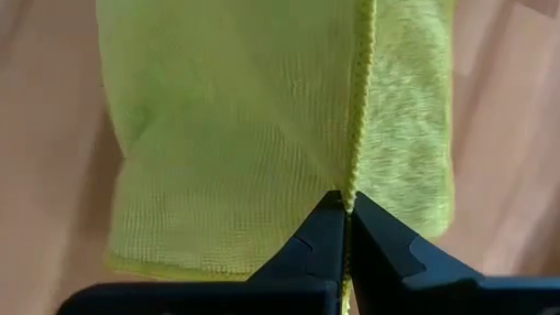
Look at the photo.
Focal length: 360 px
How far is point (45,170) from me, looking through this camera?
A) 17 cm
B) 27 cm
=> A
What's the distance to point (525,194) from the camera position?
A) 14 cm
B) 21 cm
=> B
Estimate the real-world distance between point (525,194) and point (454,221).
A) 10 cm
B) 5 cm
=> B
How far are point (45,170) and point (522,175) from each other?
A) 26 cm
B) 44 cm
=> A
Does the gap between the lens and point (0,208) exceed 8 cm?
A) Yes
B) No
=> A
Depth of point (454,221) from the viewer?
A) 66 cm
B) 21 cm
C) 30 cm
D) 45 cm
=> B
